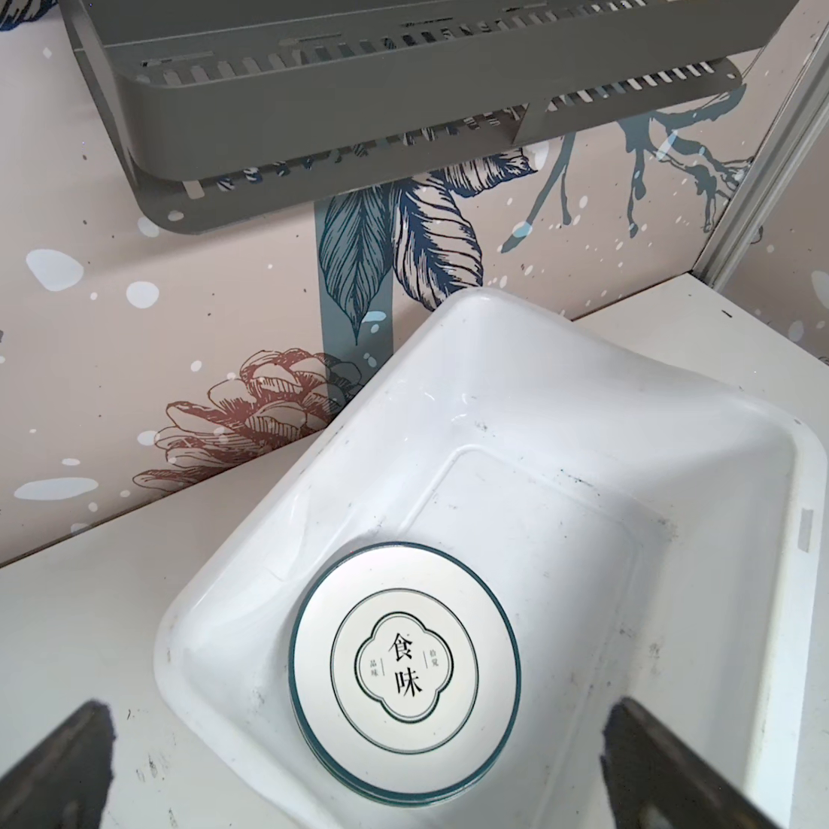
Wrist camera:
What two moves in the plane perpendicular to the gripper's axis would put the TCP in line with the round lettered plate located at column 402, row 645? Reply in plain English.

The alignment correction needed for the round lettered plate located at column 402, row 645 in the end effector's frame is 41 mm to the right and 244 mm down.

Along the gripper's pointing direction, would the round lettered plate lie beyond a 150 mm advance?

Yes

